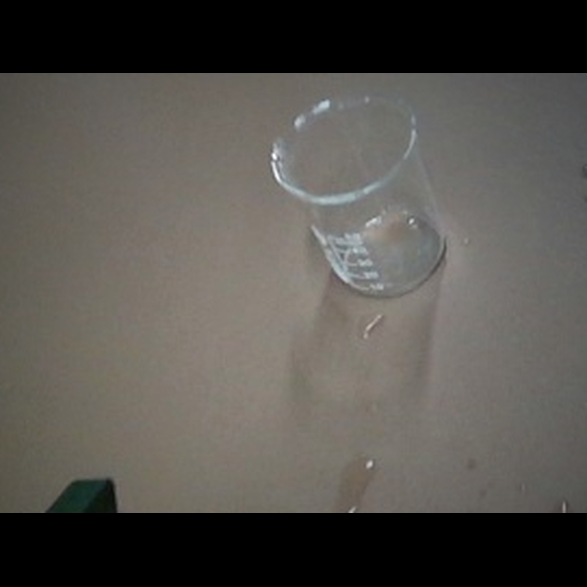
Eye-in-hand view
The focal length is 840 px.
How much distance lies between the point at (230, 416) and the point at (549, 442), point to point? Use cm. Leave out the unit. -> 11.1
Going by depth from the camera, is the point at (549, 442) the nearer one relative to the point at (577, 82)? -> yes
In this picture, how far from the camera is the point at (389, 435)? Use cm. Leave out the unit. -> 28.0
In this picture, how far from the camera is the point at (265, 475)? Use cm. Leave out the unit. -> 28.9
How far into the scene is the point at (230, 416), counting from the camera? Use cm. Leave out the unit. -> 30.7
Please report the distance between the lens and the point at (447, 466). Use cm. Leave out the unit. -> 26.7
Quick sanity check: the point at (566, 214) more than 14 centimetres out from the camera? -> yes
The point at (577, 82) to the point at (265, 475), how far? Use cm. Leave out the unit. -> 20.0
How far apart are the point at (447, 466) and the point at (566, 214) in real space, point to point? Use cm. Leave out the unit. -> 10.4
